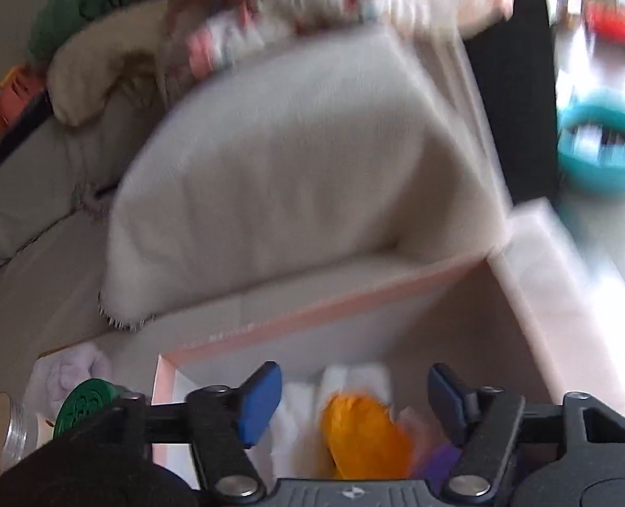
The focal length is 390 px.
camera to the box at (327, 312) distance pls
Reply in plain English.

About 198 mm.

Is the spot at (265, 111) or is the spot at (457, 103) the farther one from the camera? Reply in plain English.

The more distant is the spot at (457, 103).

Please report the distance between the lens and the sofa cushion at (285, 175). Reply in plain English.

About 245 mm.

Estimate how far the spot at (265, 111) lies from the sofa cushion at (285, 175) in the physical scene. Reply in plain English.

Looks like 44 mm.

